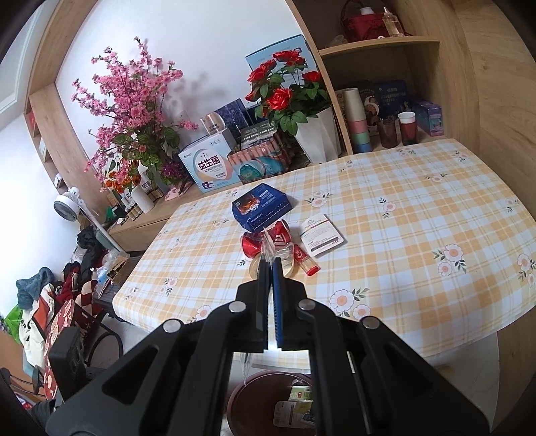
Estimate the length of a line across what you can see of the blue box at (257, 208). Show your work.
Physical size ≈ 14.9 cm
Edges: (238, 222), (282, 192)
Size in pixels = √((282 - 238)² + (222 - 192)²) = 53 px
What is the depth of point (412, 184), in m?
0.40
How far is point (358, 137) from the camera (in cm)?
60.9
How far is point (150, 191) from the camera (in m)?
1.34
